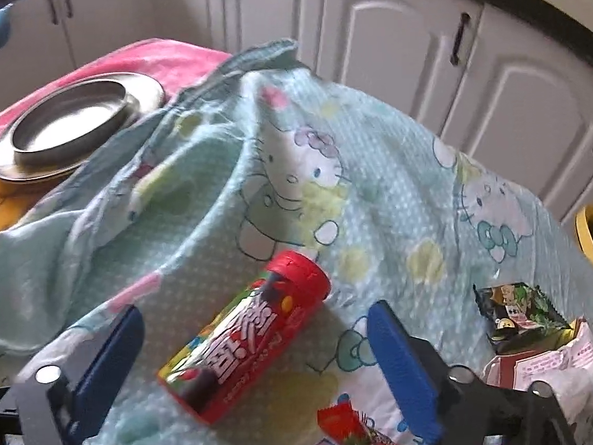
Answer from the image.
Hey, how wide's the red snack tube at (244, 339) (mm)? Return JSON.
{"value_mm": 33}
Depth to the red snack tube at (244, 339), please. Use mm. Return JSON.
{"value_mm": 134}
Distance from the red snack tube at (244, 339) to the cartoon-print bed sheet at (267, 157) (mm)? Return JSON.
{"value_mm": 137}
